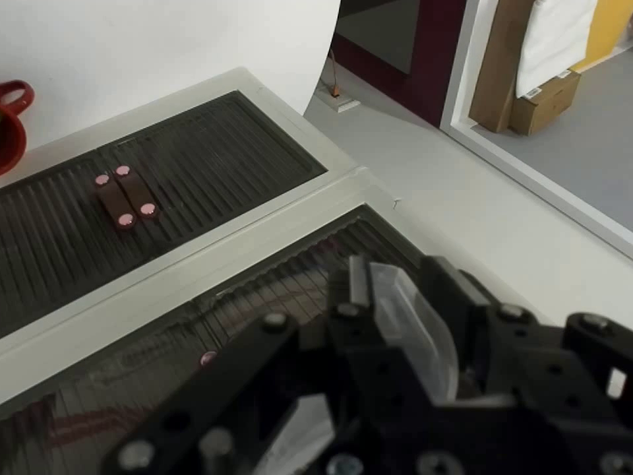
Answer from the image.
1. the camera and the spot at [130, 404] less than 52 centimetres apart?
yes
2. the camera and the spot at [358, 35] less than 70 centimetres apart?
no
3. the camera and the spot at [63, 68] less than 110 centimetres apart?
yes
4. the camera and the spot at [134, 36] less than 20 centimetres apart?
no
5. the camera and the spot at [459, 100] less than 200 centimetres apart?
yes
